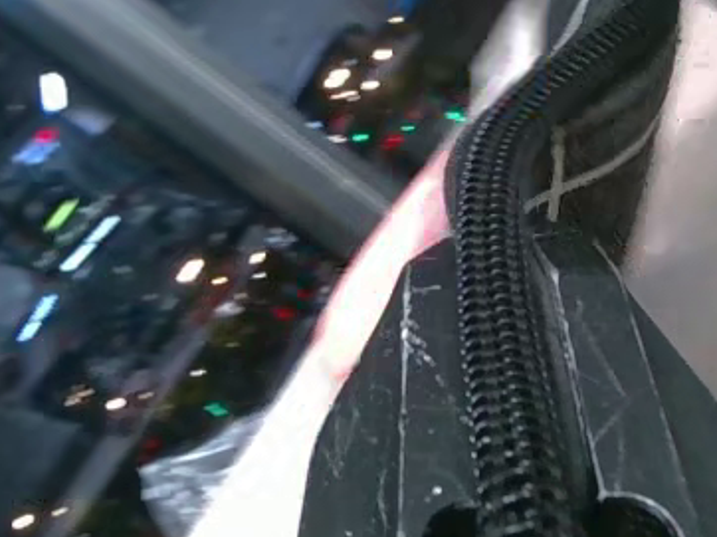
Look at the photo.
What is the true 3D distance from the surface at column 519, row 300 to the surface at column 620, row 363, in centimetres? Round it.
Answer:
1
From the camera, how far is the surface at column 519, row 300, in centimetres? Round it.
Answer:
7
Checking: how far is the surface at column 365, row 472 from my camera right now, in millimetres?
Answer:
63
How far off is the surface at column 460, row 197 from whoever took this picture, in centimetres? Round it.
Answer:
8
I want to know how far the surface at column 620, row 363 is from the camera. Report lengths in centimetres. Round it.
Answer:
7
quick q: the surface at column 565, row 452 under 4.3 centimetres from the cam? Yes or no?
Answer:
no
